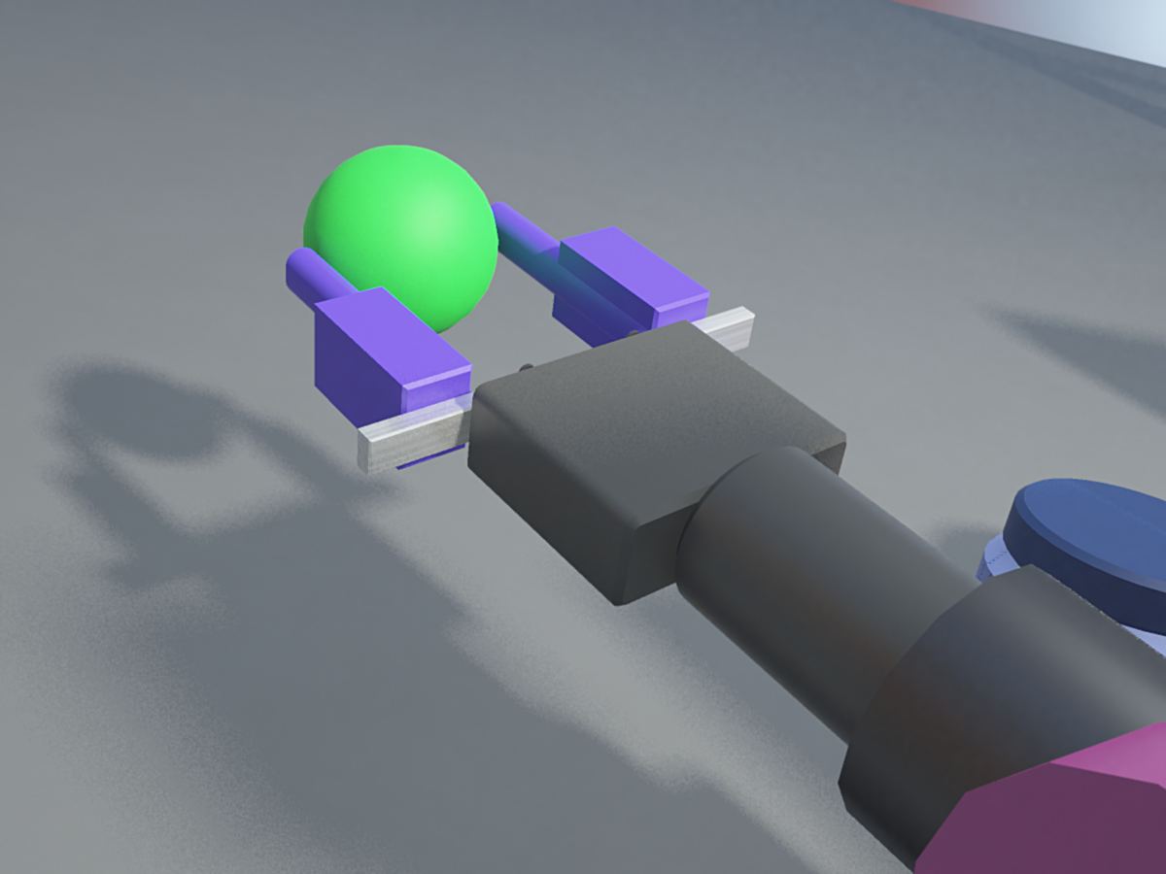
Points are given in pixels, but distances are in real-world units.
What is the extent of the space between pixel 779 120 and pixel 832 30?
1557 mm

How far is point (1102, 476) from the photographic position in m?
0.737

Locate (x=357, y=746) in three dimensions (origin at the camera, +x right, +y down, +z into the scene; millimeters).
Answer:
(-63, 87, 396)

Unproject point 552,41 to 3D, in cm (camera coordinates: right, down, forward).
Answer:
(-4.2, -54.2, 194.1)

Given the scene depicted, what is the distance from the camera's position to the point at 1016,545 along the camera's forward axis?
390mm

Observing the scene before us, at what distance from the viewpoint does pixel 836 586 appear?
285 millimetres

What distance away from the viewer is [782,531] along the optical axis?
11.64 inches

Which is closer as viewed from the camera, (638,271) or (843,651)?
(843,651)

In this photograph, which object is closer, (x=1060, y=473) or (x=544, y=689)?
(x=544, y=689)

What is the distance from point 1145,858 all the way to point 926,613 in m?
0.072

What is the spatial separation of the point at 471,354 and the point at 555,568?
21.8 centimetres

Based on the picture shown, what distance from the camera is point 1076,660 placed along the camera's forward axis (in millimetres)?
253

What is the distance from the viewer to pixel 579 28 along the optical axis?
2.149 metres

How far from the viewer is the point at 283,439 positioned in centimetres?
57.4

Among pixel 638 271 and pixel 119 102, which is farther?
pixel 119 102

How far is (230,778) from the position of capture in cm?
37.3

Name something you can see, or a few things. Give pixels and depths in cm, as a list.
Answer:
- ball (406, 231): 38.8 cm

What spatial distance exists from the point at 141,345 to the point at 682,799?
0.354 meters
